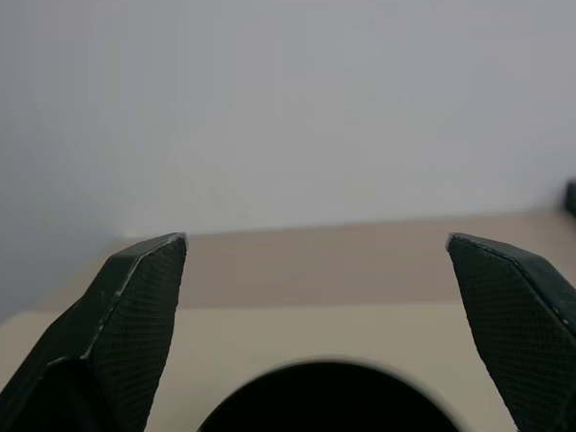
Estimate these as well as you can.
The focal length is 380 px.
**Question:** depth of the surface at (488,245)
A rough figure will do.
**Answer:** Relative to the camera, the surface at (488,245) sits at a depth of 8 cm.

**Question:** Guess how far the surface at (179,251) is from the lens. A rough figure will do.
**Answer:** From the viewpoint of this photo, the surface at (179,251) is 10 cm away.

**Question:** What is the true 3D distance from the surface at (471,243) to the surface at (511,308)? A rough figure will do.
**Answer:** Measured point to point, the surface at (471,243) and the surface at (511,308) are 2 cm apart.

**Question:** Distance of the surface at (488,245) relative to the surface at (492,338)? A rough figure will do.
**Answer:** A string stretched from the surface at (492,338) to the surface at (488,245) would measure 2 cm.

